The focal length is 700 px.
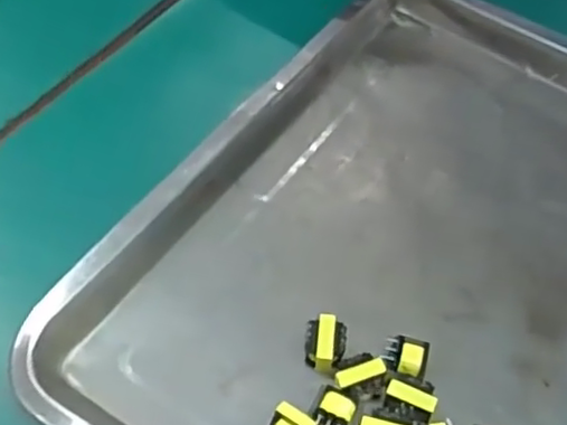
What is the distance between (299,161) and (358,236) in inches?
2.36

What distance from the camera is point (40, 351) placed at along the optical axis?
13.41 inches

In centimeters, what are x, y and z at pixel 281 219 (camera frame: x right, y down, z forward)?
(-0.1, 0.4, 40.8)

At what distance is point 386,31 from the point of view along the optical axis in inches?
19.69

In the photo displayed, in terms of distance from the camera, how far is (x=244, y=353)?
1.193 feet

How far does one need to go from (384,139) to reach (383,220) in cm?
6.5

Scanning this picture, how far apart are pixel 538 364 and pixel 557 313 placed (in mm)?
36

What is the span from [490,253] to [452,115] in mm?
113

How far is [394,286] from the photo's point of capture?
396 millimetres

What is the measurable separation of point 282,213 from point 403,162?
93 mm

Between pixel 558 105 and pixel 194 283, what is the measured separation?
0.895 ft

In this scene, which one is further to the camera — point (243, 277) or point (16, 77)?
point (16, 77)

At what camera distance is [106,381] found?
354mm

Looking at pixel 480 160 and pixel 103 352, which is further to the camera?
pixel 480 160

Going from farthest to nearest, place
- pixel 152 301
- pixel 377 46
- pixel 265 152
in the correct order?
pixel 377 46, pixel 265 152, pixel 152 301

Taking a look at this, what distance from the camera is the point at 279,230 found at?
404 millimetres

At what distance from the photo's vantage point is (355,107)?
0.466 m

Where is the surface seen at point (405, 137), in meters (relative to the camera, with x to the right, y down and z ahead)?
(0.081, -0.050, 0.462)

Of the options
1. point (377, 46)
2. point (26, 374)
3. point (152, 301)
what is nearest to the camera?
point (26, 374)

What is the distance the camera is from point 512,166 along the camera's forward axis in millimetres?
448

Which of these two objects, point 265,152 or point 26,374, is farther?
point 265,152

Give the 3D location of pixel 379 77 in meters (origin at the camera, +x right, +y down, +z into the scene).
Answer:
(0.067, -0.093, 0.485)

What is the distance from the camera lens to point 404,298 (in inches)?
15.38
